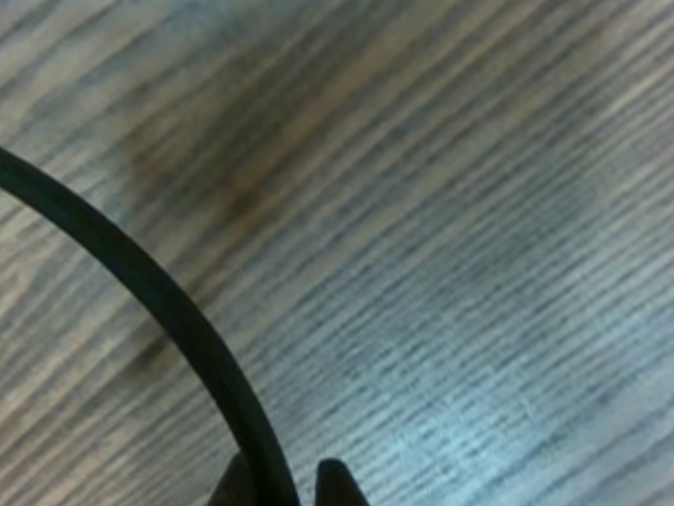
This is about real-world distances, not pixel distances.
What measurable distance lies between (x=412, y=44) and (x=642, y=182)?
0.163 feet

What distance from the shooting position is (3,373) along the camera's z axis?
141mm

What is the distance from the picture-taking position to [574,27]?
0.121 meters

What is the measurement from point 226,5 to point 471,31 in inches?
1.65

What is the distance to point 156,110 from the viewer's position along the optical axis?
124 millimetres

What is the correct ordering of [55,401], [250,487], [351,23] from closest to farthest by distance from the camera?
[250,487] < [351,23] < [55,401]

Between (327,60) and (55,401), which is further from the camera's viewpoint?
(55,401)

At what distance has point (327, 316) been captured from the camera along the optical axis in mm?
139

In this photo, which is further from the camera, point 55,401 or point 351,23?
point 55,401

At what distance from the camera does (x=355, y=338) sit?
0.462ft

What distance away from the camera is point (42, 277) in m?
0.134

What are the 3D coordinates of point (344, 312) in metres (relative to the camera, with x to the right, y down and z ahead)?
(0.001, 0.011, 0.139)

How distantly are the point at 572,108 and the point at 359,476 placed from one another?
0.086 m

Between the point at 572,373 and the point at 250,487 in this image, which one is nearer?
the point at 250,487

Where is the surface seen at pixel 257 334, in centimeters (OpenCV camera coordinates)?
(-1.6, 1.6, 14.0)

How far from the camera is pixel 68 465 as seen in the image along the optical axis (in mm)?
149

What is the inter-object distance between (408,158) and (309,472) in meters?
0.070

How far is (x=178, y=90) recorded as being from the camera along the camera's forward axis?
0.402 feet

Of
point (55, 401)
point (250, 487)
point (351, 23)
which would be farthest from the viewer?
point (55, 401)

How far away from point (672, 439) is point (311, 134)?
0.099 metres

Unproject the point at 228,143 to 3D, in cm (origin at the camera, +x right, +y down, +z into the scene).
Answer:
(-2.0, -2.0, 12.6)

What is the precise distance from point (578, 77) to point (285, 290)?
6.5cm

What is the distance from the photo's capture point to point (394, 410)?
0.482 ft
